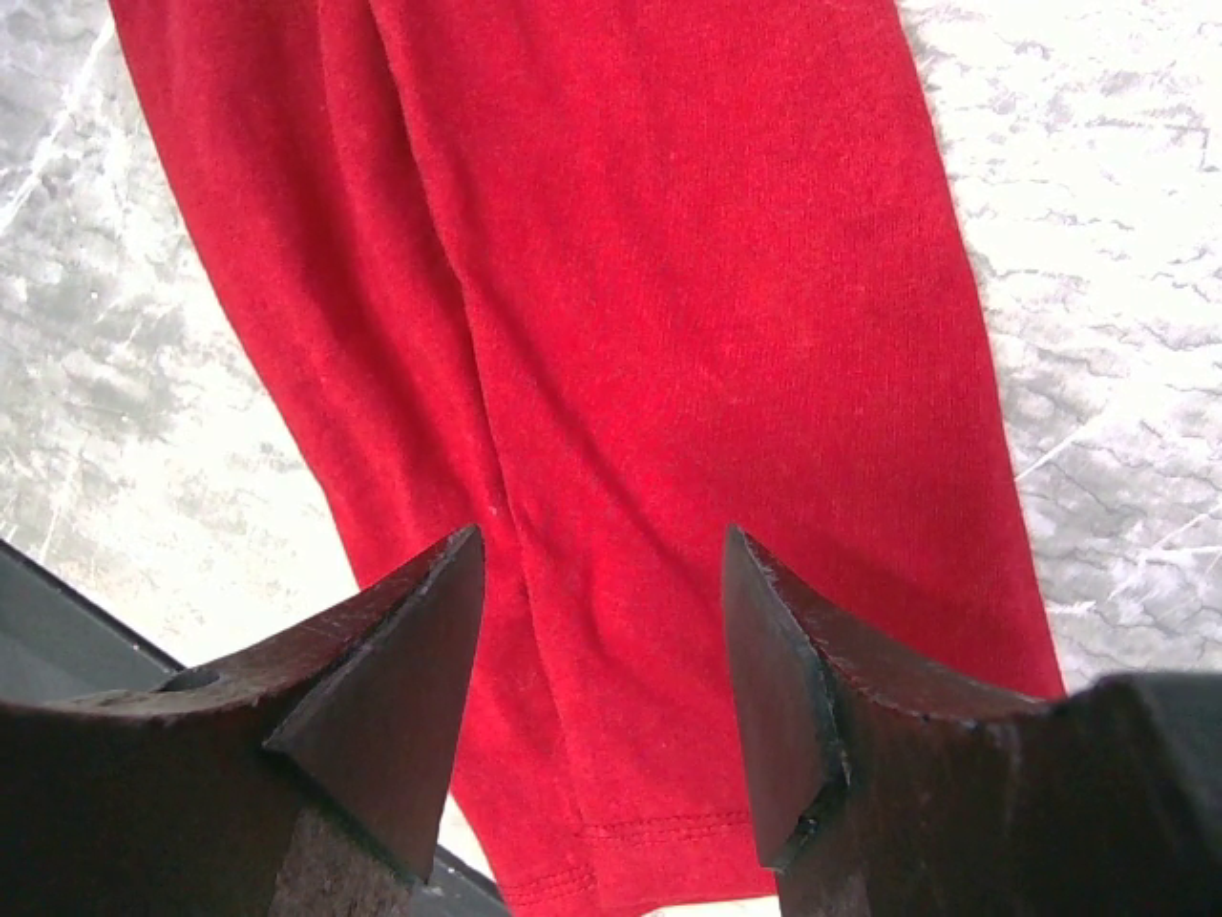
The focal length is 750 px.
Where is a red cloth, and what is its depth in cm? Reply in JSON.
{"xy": [596, 277], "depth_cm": 20.4}
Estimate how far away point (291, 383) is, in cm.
22.2
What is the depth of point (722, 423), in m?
0.204
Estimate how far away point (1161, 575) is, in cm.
19.0
